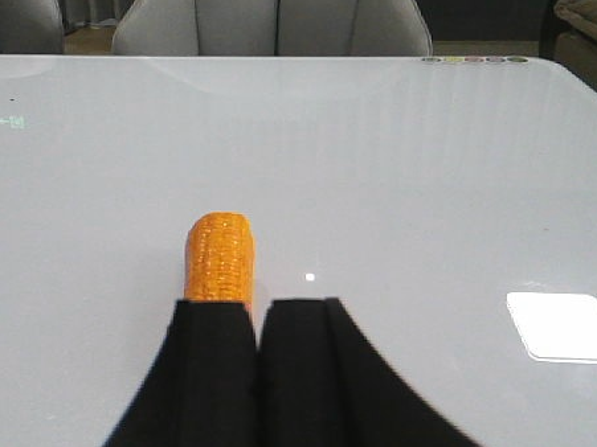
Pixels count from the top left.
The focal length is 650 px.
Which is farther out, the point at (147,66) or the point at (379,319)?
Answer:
It would be the point at (147,66).
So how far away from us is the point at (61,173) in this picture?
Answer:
It's roughly 559 mm from the lens.
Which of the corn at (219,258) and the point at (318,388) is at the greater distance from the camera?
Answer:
I think the corn at (219,258).
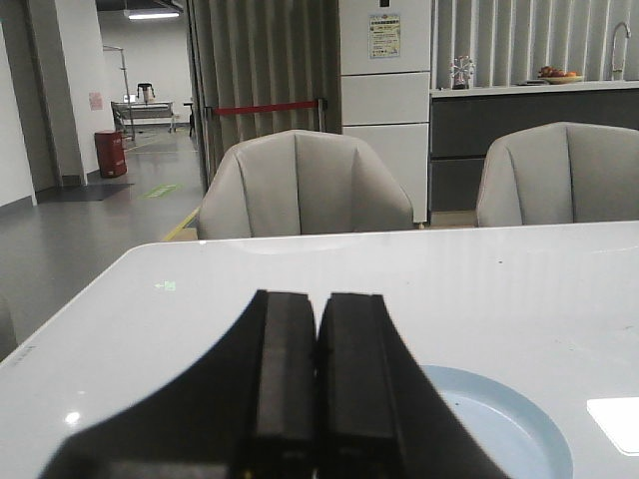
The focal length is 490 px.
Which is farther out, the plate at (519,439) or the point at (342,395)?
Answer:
It would be the plate at (519,439).
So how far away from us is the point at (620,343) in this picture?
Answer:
It's roughly 509 mm from the lens.
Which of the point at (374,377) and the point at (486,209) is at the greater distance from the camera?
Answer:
I think the point at (486,209).
